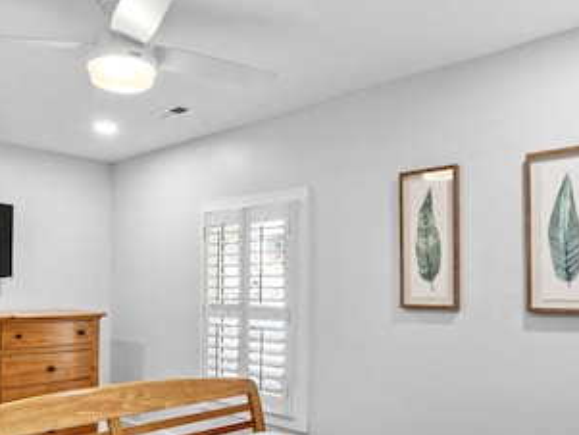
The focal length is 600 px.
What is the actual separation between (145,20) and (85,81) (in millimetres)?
1398

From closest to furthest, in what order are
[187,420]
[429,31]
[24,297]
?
[187,420] < [429,31] < [24,297]

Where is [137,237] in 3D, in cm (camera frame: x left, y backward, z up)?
(135, -514, -18)

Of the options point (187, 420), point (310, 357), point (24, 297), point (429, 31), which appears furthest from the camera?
point (24, 297)

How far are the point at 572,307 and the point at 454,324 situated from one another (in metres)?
0.58

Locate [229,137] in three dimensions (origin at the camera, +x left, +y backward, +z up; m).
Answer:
(0.46, -4.50, 0.58)

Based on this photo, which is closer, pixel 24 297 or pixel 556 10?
pixel 556 10

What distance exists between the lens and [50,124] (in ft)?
13.9

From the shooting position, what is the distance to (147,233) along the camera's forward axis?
506 cm

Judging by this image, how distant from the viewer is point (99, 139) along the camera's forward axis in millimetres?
4686

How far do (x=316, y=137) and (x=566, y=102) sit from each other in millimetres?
1470

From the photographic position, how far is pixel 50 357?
4.25 m

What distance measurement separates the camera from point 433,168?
3.39 metres

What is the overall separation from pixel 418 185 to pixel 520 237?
24.6 inches

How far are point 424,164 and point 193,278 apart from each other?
2049 millimetres

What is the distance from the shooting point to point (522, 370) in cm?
297

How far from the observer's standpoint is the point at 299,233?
3.97 meters

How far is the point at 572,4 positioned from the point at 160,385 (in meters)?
2.35

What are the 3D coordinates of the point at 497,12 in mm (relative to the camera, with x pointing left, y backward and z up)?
(-878, -2796, 866)

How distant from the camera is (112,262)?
211 inches

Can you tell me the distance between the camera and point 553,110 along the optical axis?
9.93 ft

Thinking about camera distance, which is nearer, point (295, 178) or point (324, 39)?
point (324, 39)

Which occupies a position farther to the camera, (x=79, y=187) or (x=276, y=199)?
(x=79, y=187)
